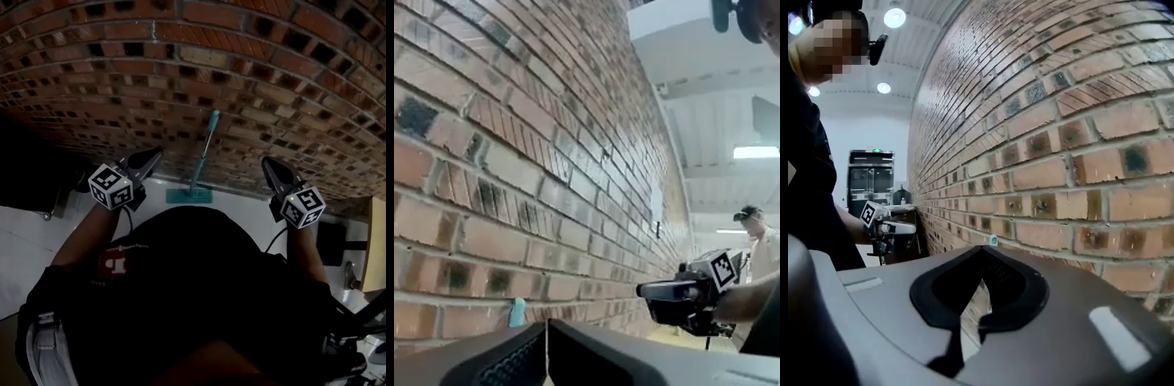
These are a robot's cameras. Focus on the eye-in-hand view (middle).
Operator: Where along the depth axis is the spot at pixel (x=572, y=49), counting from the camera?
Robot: Looks like 51 cm.
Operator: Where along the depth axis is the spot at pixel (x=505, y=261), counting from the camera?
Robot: Looks like 26 cm.
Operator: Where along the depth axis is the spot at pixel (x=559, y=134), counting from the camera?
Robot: Looks like 41 cm.
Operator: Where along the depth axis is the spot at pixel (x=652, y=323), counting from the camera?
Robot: Looks like 115 cm.
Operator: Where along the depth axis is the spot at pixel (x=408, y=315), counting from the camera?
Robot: Looks like 13 cm.
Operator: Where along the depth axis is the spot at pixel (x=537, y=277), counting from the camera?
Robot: Looks like 31 cm.
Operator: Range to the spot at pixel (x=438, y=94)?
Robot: The spot at pixel (x=438, y=94) sits about 20 cm away.
